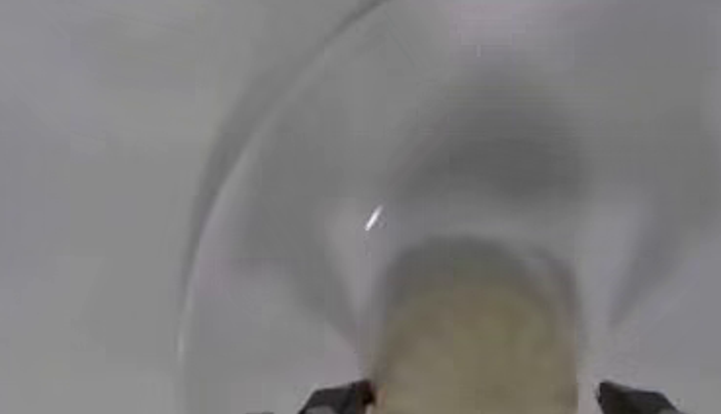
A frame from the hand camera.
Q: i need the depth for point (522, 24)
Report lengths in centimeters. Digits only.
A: 22.4
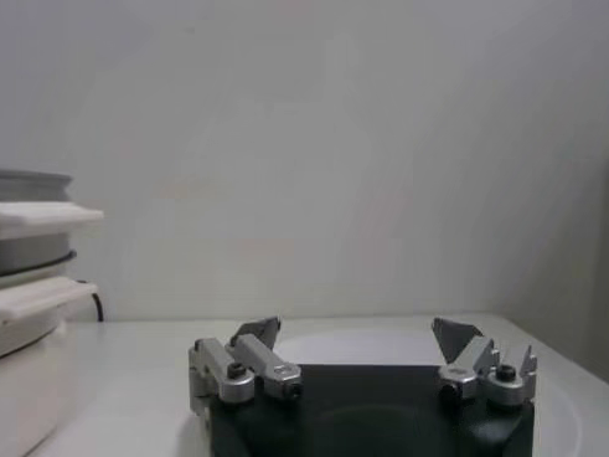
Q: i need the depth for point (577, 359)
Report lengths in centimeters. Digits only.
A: 70.7
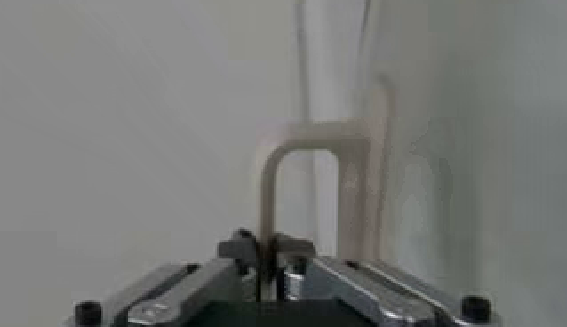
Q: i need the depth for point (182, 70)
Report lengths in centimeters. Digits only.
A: 54.8
